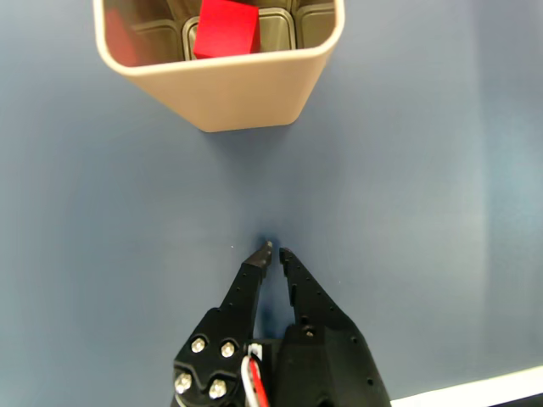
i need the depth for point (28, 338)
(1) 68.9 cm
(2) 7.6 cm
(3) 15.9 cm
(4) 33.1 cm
3
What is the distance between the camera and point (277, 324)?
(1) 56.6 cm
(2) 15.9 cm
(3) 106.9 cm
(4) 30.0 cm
2
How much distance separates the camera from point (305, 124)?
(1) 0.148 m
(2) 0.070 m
1
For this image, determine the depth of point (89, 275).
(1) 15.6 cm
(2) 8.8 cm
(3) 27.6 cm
1
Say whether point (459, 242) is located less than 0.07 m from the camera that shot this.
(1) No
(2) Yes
1
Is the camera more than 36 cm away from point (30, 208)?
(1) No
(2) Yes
1
